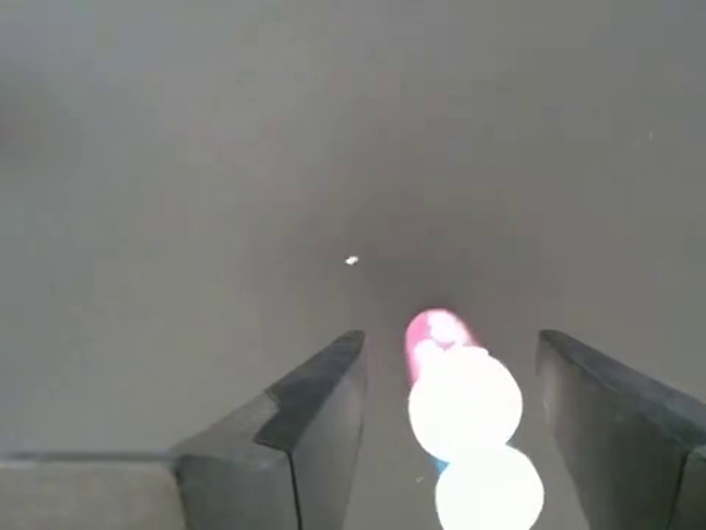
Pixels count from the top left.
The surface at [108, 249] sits 17.7cm from the camera.
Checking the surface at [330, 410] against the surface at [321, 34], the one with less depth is the surface at [330, 410].
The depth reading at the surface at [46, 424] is 18.8cm.
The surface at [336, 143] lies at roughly 16.9cm from the camera.
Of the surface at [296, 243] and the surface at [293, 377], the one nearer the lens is the surface at [293, 377].
